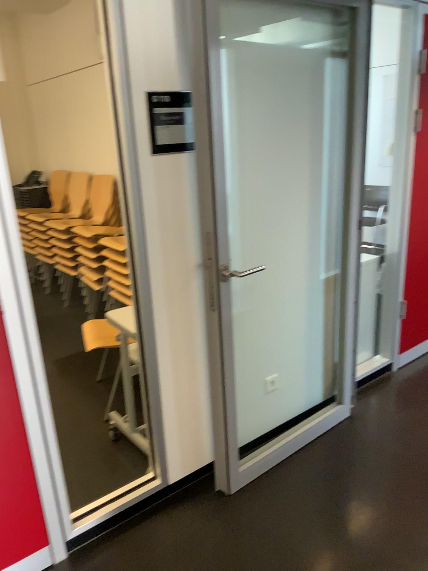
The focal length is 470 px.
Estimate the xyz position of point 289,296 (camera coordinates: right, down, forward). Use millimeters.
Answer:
(388, 88, 2396)

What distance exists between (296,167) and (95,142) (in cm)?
270

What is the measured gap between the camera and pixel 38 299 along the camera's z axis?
3.50m

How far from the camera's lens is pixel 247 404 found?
7.70 ft

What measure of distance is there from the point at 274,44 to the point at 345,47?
1.30 ft

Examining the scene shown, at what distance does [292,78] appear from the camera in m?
2.09

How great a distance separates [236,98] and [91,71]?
2.69m

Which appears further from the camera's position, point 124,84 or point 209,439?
point 209,439

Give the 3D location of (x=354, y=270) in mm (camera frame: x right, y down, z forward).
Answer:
(722, -48, 2420)

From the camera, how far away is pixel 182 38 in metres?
1.67

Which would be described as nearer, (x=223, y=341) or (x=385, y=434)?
(x=223, y=341)

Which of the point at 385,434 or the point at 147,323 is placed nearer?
the point at 147,323

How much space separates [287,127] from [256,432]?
4.91 feet

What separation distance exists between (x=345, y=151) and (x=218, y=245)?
0.87m

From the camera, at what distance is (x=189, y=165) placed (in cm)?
174

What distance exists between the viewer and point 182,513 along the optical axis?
80.9 inches

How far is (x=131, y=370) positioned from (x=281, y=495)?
871 mm

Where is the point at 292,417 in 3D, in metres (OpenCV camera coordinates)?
(0.43, 0.75, 2.58)

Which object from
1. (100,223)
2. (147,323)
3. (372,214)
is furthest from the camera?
(100,223)

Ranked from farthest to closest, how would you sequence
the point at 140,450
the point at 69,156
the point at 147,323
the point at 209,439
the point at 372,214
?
the point at 69,156, the point at 372,214, the point at 140,450, the point at 209,439, the point at 147,323

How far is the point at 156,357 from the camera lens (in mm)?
1936

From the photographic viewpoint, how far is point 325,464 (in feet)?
7.55

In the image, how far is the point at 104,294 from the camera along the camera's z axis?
3516mm
